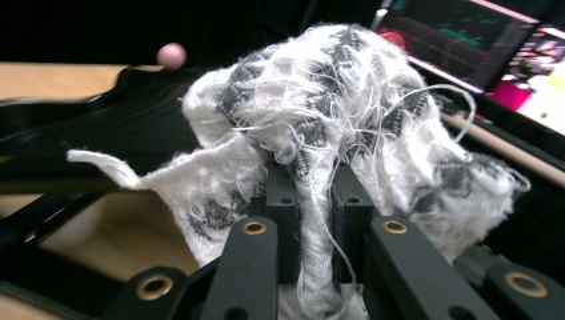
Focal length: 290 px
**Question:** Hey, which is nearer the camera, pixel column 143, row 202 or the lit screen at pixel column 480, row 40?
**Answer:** pixel column 143, row 202

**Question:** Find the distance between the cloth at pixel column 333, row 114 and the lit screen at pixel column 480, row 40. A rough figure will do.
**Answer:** 162 cm

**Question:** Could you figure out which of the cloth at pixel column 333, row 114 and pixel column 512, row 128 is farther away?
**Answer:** pixel column 512, row 128

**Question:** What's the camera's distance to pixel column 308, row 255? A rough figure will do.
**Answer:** 8 cm

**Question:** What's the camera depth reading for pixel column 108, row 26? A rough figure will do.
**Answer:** 106 cm

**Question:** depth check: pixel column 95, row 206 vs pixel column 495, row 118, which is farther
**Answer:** pixel column 495, row 118

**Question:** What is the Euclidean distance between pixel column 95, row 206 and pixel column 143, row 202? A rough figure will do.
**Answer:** 5 cm

